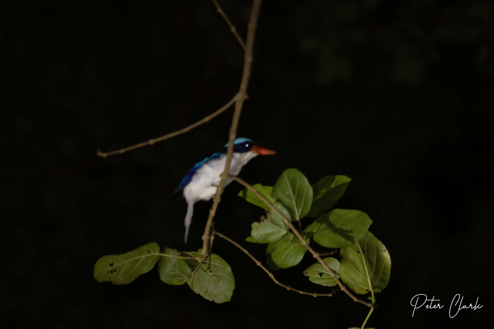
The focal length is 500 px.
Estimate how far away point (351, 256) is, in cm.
74.4
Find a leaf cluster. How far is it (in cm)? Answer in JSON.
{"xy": [323, 230], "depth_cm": 69.1}
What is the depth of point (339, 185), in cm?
73.7
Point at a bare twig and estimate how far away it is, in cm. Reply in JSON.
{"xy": [302, 241], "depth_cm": 67.3}
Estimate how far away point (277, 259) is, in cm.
68.3
